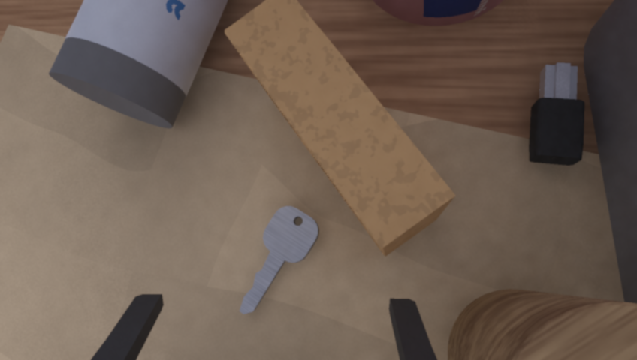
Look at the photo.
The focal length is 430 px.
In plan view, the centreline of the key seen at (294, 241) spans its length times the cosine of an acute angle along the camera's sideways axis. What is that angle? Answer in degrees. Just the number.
58
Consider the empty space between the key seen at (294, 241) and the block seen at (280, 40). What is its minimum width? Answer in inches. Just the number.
0.6
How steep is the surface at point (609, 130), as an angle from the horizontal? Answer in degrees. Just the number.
90
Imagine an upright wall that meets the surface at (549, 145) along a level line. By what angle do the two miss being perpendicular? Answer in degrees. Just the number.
2
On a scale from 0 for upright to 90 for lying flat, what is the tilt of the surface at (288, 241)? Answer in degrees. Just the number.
90
